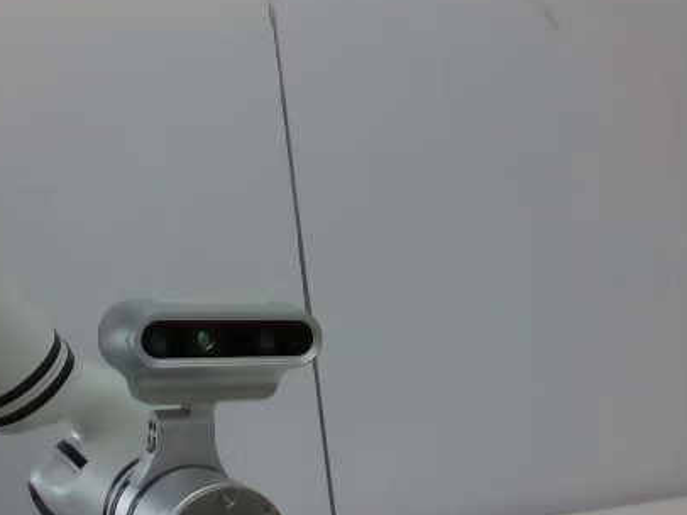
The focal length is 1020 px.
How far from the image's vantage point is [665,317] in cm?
93.2

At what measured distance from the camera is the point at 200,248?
2.840 ft

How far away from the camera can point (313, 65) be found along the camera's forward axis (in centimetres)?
87.4

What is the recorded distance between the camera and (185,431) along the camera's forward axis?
0.438 m

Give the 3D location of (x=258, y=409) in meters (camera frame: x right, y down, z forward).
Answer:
(-0.074, 0.131, 0.876)

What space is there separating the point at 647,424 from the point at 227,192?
1.400ft

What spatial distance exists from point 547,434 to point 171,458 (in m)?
0.550

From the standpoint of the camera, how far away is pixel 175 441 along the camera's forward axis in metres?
0.436

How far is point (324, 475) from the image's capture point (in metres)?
0.886

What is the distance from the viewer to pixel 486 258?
90.4cm

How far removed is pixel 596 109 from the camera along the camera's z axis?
36.07 inches

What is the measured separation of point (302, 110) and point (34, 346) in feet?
1.450

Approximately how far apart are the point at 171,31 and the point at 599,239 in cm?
41.2

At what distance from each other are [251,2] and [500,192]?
268 millimetres

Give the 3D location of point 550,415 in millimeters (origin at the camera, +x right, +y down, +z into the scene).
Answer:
(183, 141, 918)

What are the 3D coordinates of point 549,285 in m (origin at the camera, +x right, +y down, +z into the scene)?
(0.180, 0.025, 0.914)

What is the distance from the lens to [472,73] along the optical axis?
0.897 m

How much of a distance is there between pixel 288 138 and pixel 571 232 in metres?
0.262
